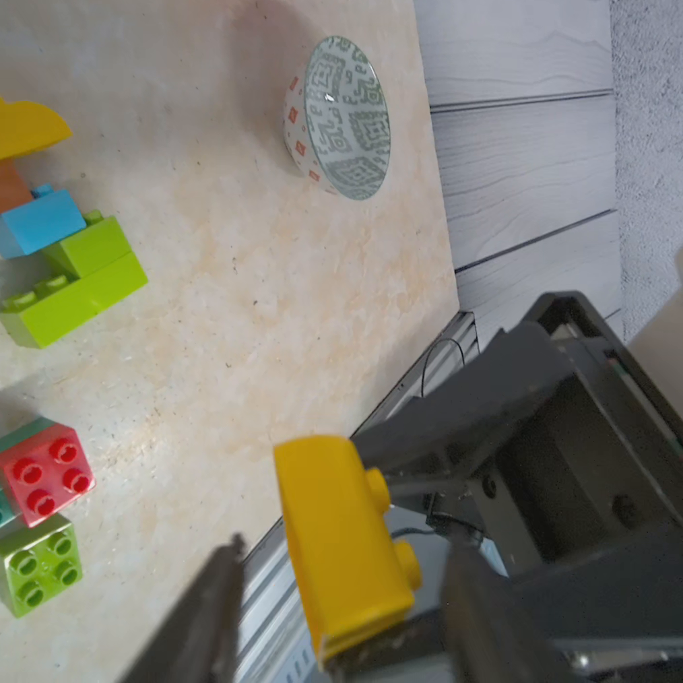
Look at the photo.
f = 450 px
As a diptych made by cutting this image in two, which panel shows the lime square brick at pixel (37, 555), left or right?
=> left
Should a planner that only sees the right half of the picture be able to grasp the lime square brick at pixel (37, 555)?
=> no
